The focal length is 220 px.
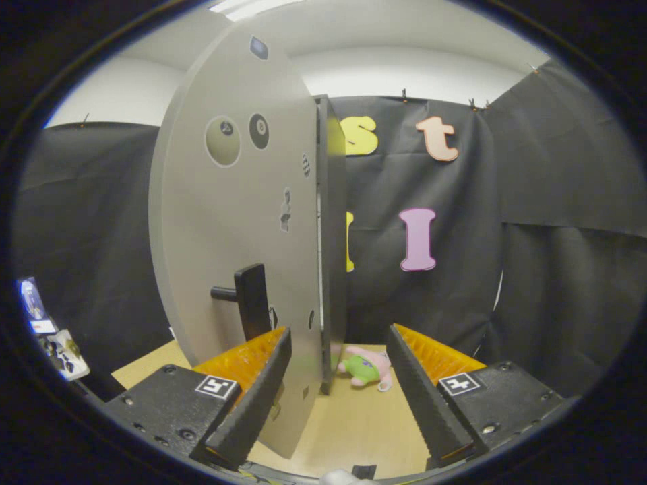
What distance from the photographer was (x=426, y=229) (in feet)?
2.941

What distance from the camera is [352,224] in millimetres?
958

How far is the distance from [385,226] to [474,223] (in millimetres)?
437

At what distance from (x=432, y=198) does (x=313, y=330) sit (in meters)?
0.809

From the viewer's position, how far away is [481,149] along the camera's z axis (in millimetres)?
798

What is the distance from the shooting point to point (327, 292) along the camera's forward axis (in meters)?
0.468

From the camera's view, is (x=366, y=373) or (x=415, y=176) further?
(x=415, y=176)

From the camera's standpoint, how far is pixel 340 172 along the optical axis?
1.910ft

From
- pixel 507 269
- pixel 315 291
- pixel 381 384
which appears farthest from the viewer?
pixel 507 269

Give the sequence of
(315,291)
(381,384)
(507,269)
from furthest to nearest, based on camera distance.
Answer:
(507,269) → (381,384) → (315,291)

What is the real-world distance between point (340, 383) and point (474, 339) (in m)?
0.818

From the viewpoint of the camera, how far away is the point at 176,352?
0.712 metres

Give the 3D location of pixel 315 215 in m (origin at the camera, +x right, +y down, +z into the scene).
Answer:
(-0.016, -0.063, 0.438)

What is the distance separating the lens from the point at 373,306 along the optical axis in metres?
0.983

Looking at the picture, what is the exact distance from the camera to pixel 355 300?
0.989m

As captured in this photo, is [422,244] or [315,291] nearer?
[315,291]

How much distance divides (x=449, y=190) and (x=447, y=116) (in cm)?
47.9

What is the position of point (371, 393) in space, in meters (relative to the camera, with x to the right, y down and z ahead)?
(0.154, 0.568, 0.552)

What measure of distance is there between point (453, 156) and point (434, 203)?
293mm

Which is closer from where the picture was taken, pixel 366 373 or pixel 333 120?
pixel 333 120

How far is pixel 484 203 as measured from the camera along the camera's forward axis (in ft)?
2.707

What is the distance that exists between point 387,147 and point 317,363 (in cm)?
99.2

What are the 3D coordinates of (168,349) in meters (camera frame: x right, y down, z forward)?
(-0.739, 0.560, 0.723)
